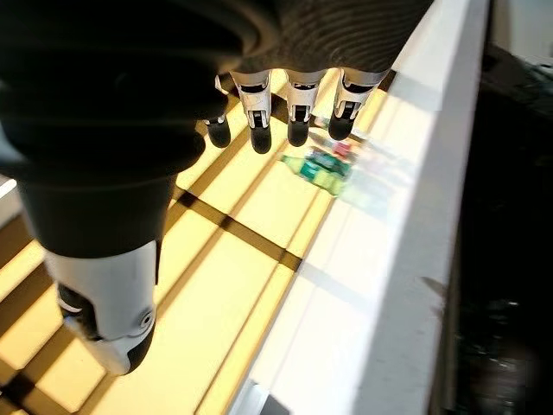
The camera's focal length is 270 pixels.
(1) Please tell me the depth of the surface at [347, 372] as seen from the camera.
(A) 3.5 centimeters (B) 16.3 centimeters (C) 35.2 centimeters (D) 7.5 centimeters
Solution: B
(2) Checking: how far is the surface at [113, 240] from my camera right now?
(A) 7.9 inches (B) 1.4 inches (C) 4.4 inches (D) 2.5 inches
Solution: D
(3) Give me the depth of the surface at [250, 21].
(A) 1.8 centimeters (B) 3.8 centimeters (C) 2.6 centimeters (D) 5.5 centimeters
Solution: D
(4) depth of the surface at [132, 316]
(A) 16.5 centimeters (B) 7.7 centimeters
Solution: B
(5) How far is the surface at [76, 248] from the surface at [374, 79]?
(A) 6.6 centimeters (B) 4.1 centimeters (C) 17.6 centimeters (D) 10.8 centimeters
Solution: D
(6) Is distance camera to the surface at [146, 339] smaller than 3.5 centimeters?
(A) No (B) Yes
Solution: A
